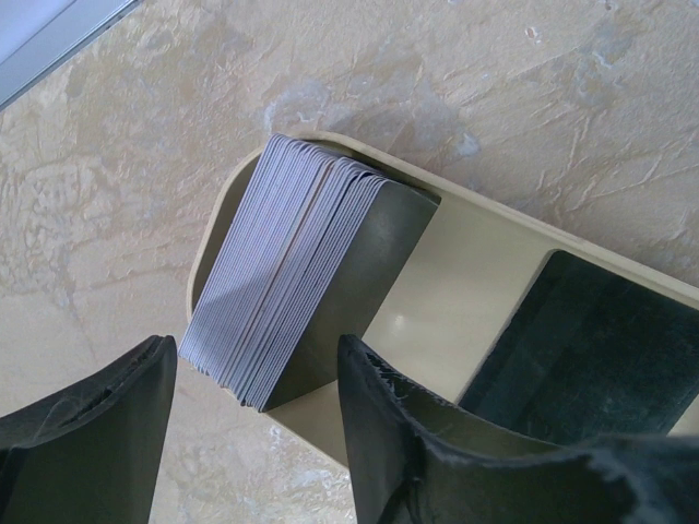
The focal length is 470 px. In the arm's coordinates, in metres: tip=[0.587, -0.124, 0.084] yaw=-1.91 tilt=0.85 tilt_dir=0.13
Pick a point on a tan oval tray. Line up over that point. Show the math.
Tan oval tray: pixel (483, 250)
Where the gripper would land: (255, 345)
Offset right in the picture ≈ 0.062 m
Offset up in the picture ≈ 0.028 m
Picture right, in the arm's axes = (cos(yaw), sin(yaw)) = (cos(-1.91), sin(-1.91)) = (-0.333, -0.943)
Picture up, in the arm's axes = (-sin(yaw), cos(yaw)) = (0.943, -0.333)
Move = offset right × picture right + offset up × picture up = 0.062 × (-0.333, -0.943) + 0.028 × (0.943, -0.333) = (0.006, -0.068) m
Target = tip + move = (0.587, -0.124) + (0.006, -0.068) = (0.593, -0.192) m
Length of the move = √(0.006² + (-0.068)²) = 0.068 m
Lined up before moving (within 0.02 m)? 0.068 ≥ 0.02, so no
